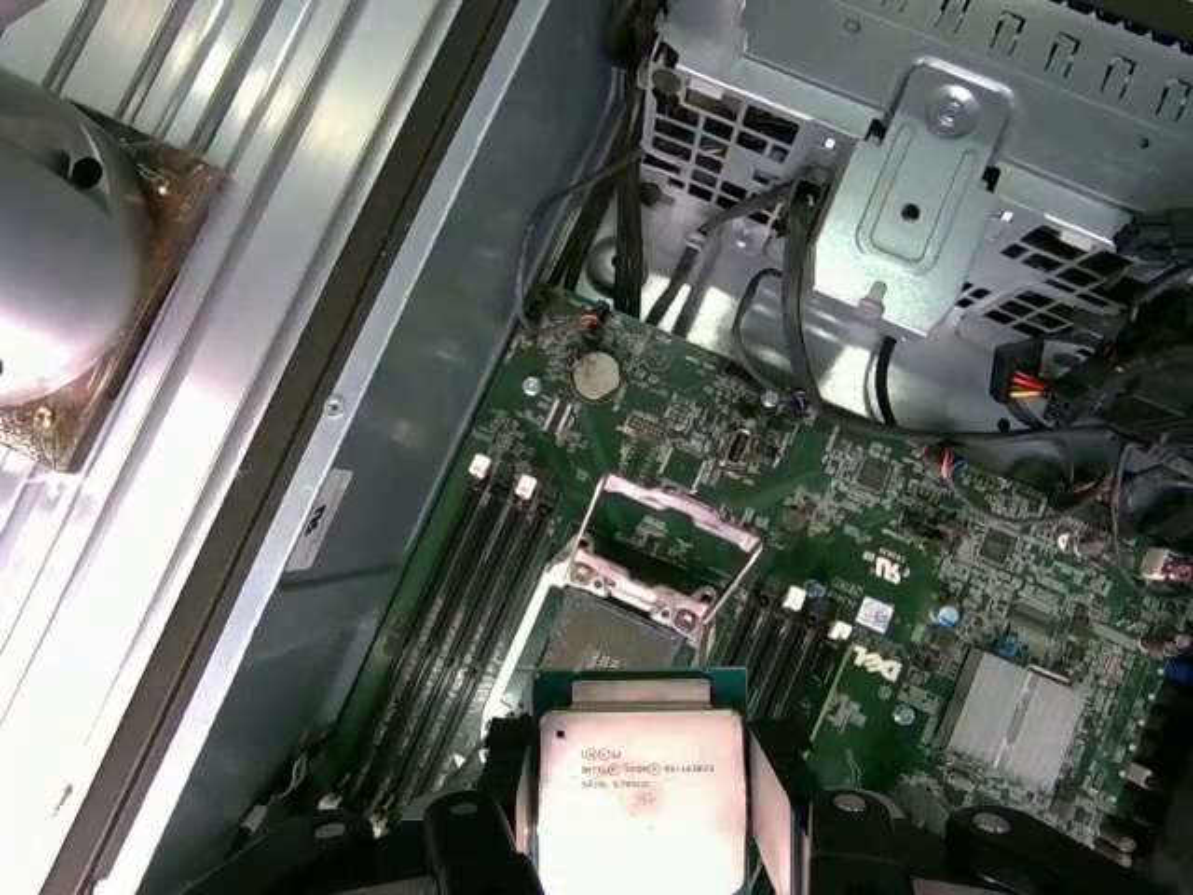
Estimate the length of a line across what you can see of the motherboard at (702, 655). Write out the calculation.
True span: about 30.8 cm
Opposite edges: (421, 533), (1120, 837)
Span in the image = sqrt((1120 - 421)^2 + (837 - 533)^2) = 762 px
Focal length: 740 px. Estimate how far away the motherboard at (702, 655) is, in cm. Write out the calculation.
Depth = focal length * true span / span in the image = 740 * 30.8 / 762 = 29.9 cm
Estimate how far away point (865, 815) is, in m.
0.105
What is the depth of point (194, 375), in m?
0.345
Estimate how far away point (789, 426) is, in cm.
31.1
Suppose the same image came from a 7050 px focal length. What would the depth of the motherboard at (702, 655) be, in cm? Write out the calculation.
Depth = focal length * true span / span in the image = 7050 * 30.8 / 762 = 285.0 cm
